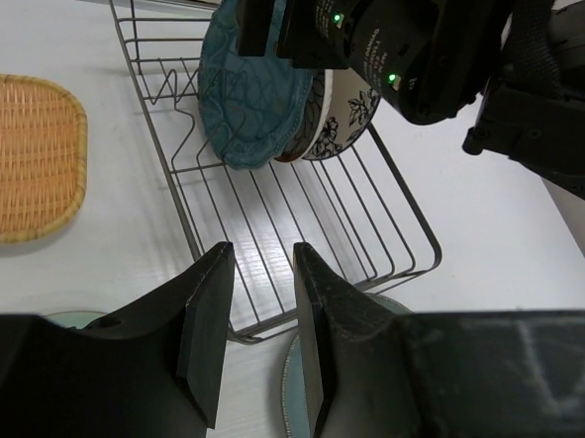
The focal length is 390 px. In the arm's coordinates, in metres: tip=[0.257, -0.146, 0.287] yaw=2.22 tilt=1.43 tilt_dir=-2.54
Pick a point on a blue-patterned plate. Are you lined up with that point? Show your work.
Blue-patterned plate: pixel (252, 97)
Going straight down, the gripper lands at: (174, 359)
Gap right in the image: about 0.039 m
Gap up in the image: about 0.262 m
Image right, in the arm's axes = (cos(yaw), sin(yaw)) = (cos(2.22), sin(2.22)) = (-0.605, 0.797)
Image up, in the arm's axes = (-sin(yaw), cos(yaw)) = (-0.797, -0.605)
Move = gap right * image right + gap up * image up = 0.039 * (-0.605, 0.797) + 0.262 * (-0.797, -0.605) = (-0.232, -0.127) m
Target = tip + move = (0.257, -0.146) + (-0.232, -0.127) = (0.025, -0.273) m
Distance to move = sqrt((-0.232)^2 + (-0.127)^2) = 0.264 m
Lined up (within 0.02 m)? 0.264 >= 0.02, so no
